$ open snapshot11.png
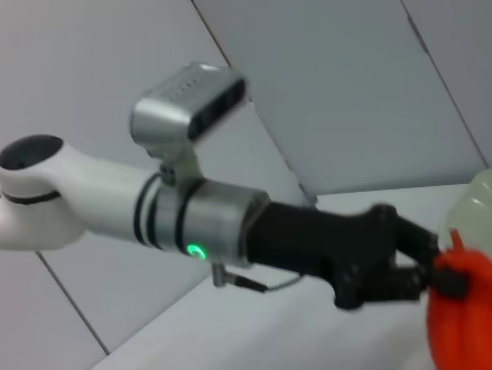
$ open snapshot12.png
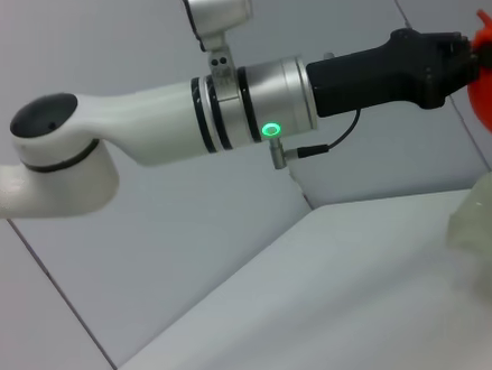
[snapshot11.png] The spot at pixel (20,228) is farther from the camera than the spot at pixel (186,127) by 12.7 cm.
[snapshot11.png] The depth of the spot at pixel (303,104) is 99.9 cm.
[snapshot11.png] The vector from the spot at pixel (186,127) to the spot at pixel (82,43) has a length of 59.4 cm.
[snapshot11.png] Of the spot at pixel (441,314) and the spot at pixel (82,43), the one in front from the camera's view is the spot at pixel (441,314).
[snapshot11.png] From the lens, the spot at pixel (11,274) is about 91.8 cm away.
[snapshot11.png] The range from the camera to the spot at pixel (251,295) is 86.9 cm.
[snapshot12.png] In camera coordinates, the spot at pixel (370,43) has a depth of 80.8 cm.
